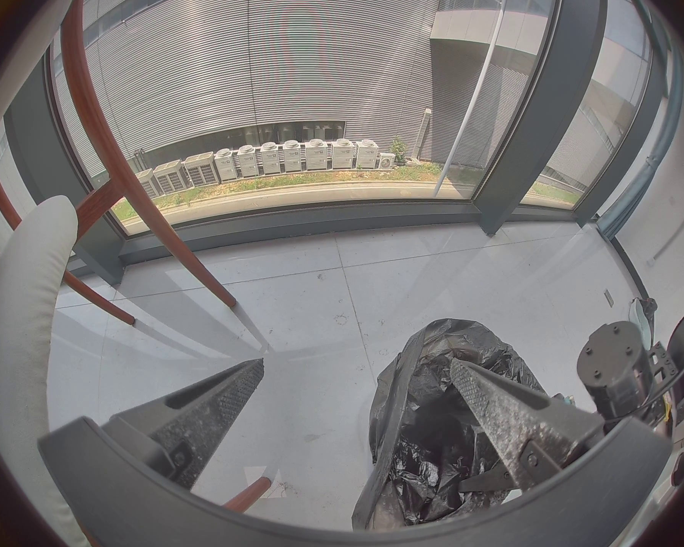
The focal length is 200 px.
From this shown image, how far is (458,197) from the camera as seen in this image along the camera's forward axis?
72.3cm

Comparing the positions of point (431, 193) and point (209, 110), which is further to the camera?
point (431, 193)

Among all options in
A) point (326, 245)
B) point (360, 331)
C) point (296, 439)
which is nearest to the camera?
point (296, 439)

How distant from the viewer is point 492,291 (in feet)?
1.822

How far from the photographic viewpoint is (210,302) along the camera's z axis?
0.473 meters

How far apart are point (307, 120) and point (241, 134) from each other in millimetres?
178

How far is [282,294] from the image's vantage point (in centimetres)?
50.7

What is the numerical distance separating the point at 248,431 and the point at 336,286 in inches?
15.93

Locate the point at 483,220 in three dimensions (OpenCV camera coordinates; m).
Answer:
(0.597, -0.224, 0.705)

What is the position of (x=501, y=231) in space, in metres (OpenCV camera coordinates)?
(0.732, -0.189, 0.738)

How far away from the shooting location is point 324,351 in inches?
17.29

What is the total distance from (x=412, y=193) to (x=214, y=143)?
0.660m

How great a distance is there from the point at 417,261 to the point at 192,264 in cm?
58.6

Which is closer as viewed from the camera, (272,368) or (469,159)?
(272,368)

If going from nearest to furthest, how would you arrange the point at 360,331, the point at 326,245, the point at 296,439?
the point at 296,439
the point at 360,331
the point at 326,245

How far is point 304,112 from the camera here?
407 mm

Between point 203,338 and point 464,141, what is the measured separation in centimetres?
98.8

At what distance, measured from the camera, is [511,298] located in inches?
21.47

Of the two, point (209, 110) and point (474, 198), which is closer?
point (209, 110)

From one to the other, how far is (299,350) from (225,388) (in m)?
0.395

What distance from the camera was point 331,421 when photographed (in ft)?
1.170

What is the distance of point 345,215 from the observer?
0.612m

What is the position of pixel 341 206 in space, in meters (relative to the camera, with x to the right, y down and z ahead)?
(-0.003, -0.220, 0.630)
